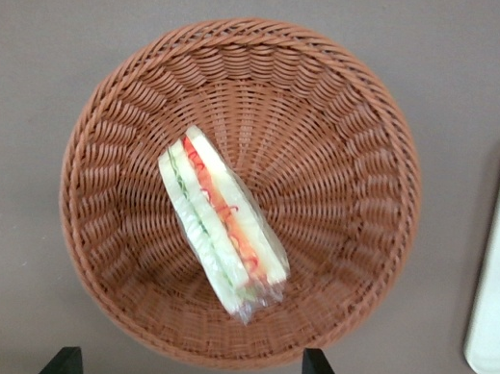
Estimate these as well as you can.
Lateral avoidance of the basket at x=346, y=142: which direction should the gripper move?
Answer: left
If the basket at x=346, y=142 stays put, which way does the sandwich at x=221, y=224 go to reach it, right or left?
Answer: right
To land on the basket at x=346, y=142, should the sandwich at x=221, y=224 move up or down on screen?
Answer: up
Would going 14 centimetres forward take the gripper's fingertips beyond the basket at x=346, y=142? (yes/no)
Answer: no
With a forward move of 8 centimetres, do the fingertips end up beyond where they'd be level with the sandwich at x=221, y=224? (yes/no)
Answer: no
